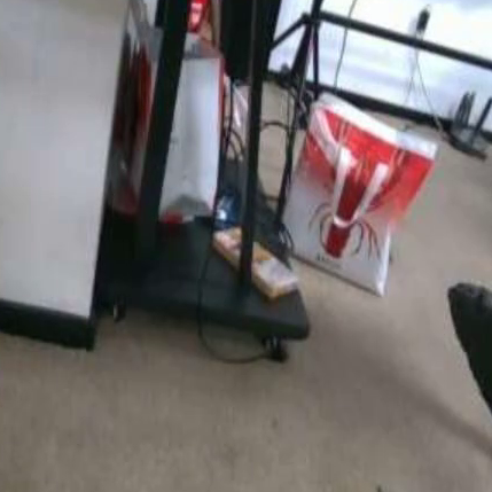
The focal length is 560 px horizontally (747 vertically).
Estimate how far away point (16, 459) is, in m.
0.769
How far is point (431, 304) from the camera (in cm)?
140.2
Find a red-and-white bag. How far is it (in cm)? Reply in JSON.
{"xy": [361, 170], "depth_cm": 127.7}
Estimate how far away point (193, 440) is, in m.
0.869
